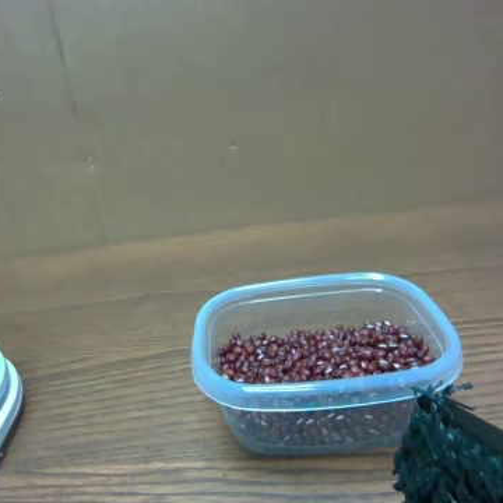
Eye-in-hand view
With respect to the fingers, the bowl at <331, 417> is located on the right.
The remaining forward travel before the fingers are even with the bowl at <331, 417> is 12 cm.
